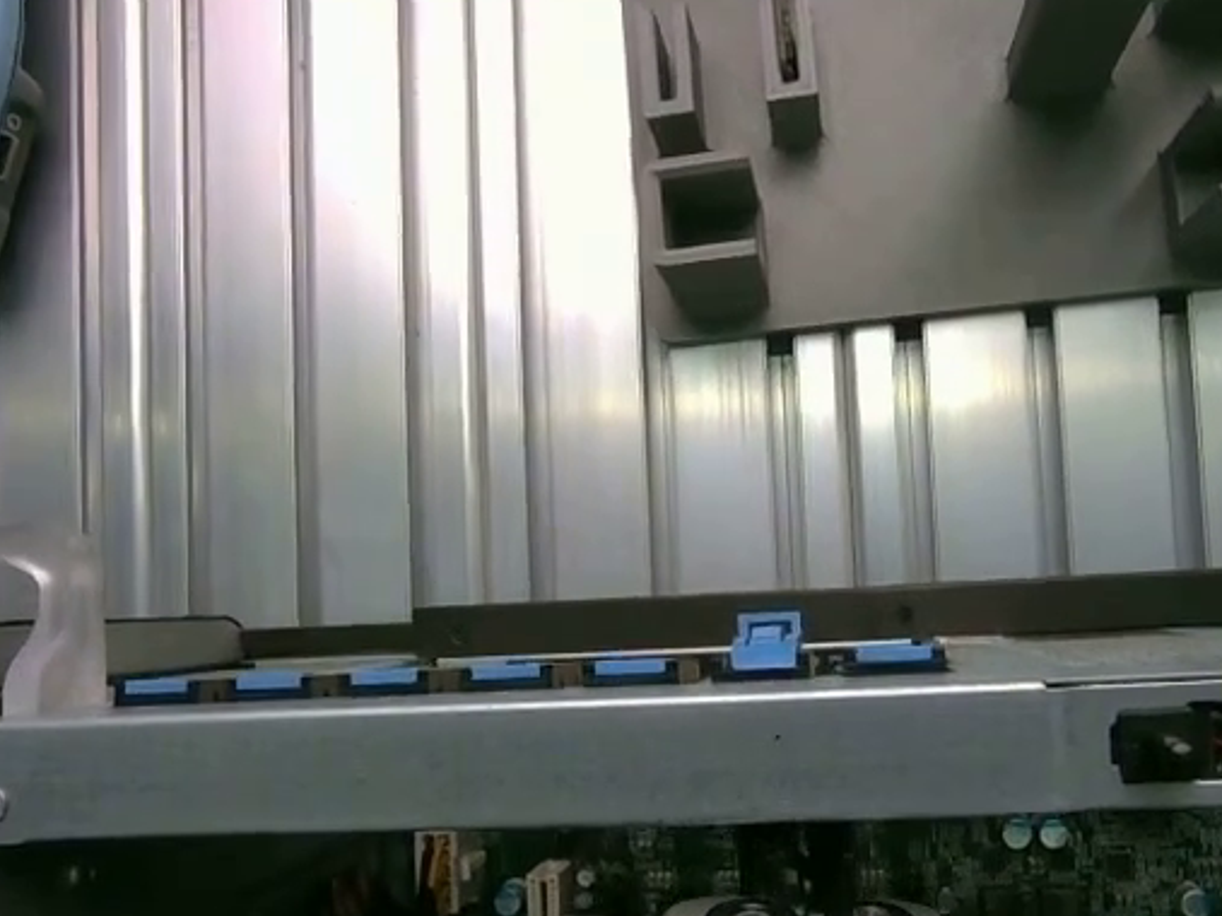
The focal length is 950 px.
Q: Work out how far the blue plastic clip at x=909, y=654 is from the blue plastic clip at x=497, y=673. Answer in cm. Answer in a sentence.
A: The blue plastic clip at x=909, y=654 and the blue plastic clip at x=497, y=673 sit about 6.5 centimetres from each other.
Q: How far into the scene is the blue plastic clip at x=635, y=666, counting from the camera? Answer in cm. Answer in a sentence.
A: The camera sees the blue plastic clip at x=635, y=666 at a depth of 15.0 centimetres.
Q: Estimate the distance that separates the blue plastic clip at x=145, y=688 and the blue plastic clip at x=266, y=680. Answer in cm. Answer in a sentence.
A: Measured point to point, the blue plastic clip at x=145, y=688 and the blue plastic clip at x=266, y=680 are 2.2 centimetres apart.
